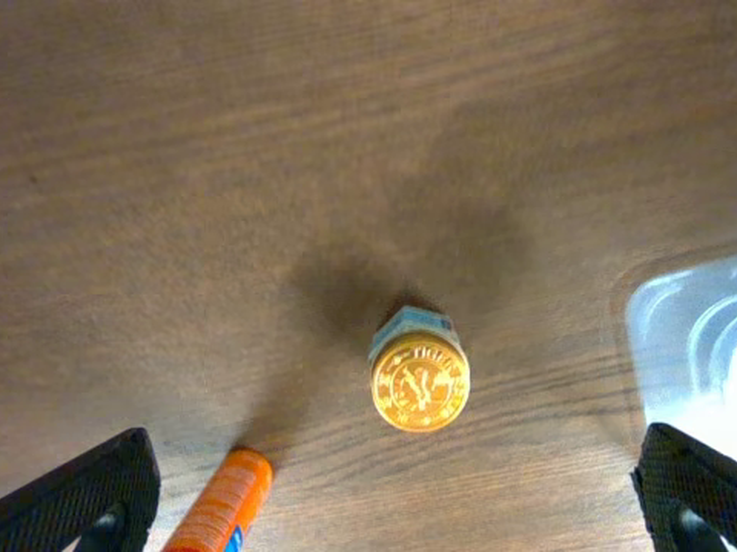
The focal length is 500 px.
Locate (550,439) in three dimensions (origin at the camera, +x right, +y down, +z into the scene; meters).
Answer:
(0.093, 0.084, 0.248)

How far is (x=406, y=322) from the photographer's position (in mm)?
212

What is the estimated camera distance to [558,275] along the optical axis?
9.30 inches

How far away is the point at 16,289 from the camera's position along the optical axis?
0.26m

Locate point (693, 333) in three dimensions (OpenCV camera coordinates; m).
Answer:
(0.159, 0.028, 0.233)

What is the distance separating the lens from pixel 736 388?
0.771ft

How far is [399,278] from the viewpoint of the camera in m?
0.24

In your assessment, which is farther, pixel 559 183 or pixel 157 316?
pixel 157 316

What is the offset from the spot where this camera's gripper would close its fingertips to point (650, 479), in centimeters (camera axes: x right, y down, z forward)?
(4.7, 0.4, -0.7)

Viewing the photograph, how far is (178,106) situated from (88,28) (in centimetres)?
5.5

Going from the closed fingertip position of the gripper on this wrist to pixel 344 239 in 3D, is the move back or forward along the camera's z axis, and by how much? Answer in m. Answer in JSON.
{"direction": "forward", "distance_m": 0.149}

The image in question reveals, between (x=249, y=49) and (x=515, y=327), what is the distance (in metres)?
0.18

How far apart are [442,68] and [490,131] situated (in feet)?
0.12

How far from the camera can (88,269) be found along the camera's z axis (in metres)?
0.26

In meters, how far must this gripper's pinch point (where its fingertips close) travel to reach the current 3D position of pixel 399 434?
0.17

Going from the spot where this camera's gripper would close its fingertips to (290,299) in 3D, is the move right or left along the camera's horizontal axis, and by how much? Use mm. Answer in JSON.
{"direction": "left", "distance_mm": 44}

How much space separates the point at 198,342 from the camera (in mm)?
258

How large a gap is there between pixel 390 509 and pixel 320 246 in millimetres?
143

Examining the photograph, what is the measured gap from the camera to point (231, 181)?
9.65 inches

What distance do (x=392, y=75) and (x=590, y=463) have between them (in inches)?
8.53

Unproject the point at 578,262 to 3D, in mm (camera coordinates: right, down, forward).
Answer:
(101, -6, 234)

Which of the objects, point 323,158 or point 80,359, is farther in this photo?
point 80,359

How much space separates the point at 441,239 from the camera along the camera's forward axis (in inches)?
9.42

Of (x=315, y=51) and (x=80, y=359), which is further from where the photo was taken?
(x=80, y=359)

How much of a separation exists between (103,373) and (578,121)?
267 mm
